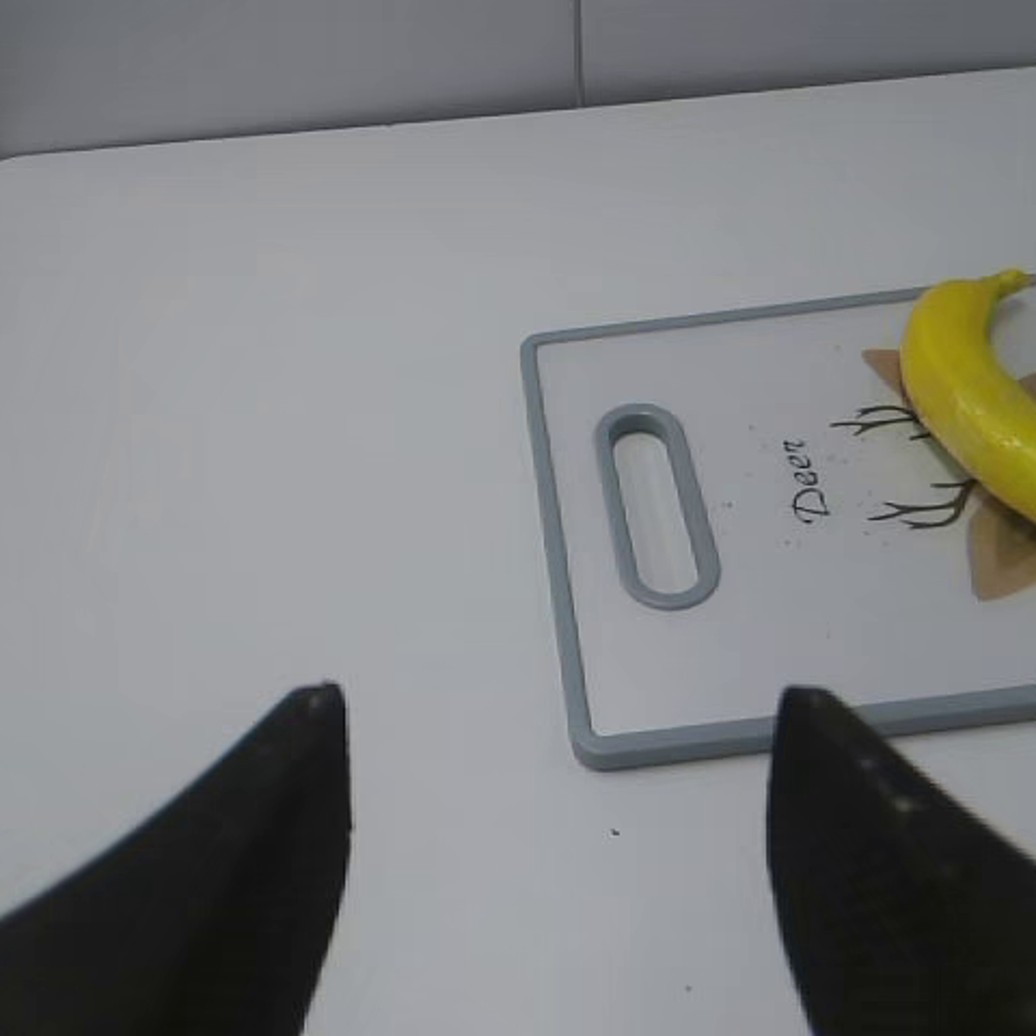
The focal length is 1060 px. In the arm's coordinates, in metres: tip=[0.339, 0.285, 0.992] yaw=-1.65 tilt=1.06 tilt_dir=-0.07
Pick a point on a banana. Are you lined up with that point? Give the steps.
Banana: at (1011, 443)
Spot straight below the gripper: below the picture
Gap right in the picture ≈ 0.176 m
Gap up in the picture ≈ 0.228 m
Picture right, in the arm's axes = (cos(yaw), sin(yaw)) = (cos(-1.65), sin(-1.65)) = (-0.079, -0.997)
Picture up, in the arm's axes = (-sin(yaw), cos(yaw)) = (0.997, -0.079)
Move = gap right × picture right + gap up × picture up = 0.176 × (-0.079, -0.997) + 0.228 × (0.997, -0.079) = (0.213, -0.193) m
New position = tip + move = (0.339, 0.285) + (0.213, -0.193) = (0.552, 0.092) m
Distance to move = √(0.213² + (-0.193)²) = 0.287 m
Lined up (within 0.02 m)? 0.287 ≥ 0.02, so no
